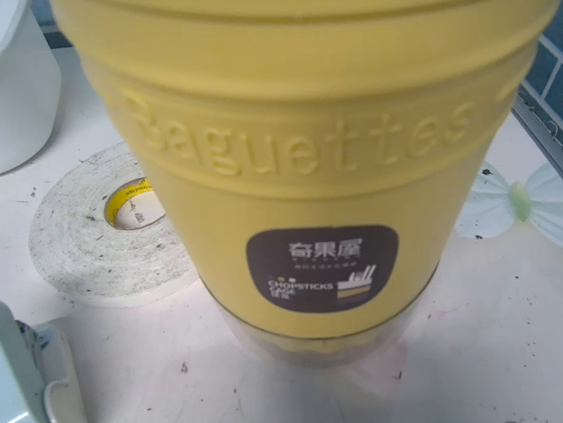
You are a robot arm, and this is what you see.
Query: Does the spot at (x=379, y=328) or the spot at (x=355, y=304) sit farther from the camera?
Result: spot at (x=379, y=328)
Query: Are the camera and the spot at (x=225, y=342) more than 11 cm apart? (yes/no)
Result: Yes.
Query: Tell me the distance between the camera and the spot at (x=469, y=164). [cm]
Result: 7.9
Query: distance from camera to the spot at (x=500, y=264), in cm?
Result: 18.5
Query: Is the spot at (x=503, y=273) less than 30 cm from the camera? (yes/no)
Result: Yes.
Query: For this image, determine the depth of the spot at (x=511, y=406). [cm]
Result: 14.0
